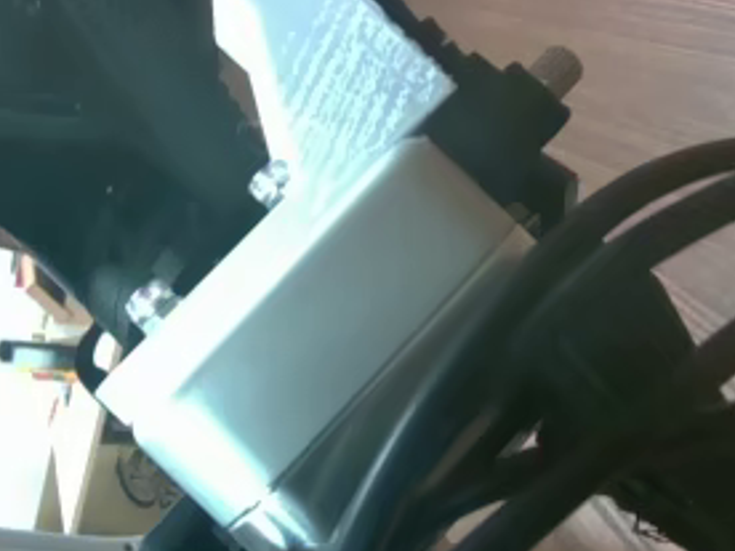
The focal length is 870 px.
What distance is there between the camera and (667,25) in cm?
44.4

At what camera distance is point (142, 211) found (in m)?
0.170

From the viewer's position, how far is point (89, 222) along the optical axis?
172 millimetres

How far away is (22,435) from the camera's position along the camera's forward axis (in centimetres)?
268.4

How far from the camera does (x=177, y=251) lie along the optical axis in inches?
6.63

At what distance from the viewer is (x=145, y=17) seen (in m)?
0.146

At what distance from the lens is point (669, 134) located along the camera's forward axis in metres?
0.432

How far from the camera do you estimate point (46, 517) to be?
8.904 feet

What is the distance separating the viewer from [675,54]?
1.434ft

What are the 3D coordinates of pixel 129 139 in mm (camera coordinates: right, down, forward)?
(-45, -26, 162)
